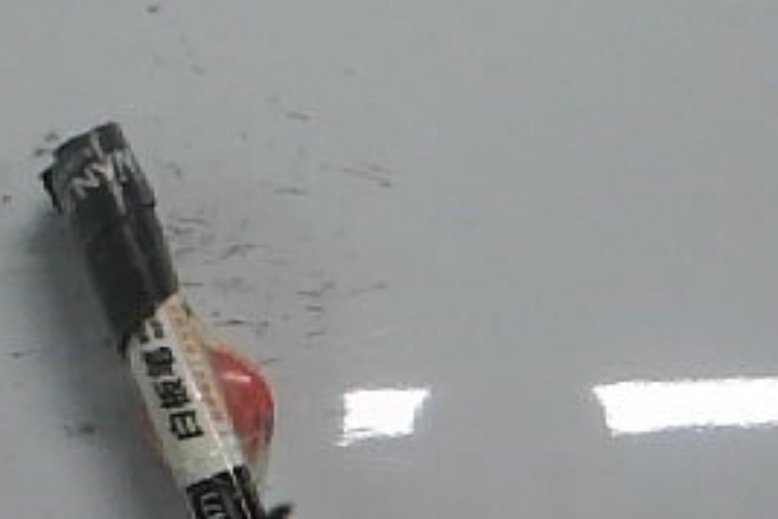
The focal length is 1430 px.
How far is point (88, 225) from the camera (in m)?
0.30
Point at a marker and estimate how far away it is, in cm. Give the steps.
Position in the image: (97, 190)
Edge pixels: (134, 384), (208, 351)
Span in pixels = √((208 − 134)² + (384 − 351)²) = 81 px
Physical span ≈ 1.7 cm
Depth = focal length × physical span ÷ span in pixels = 1430 × 1.7 ÷ 81 = 30.0 cm
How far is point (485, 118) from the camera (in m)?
0.34
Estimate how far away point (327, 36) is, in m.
0.34
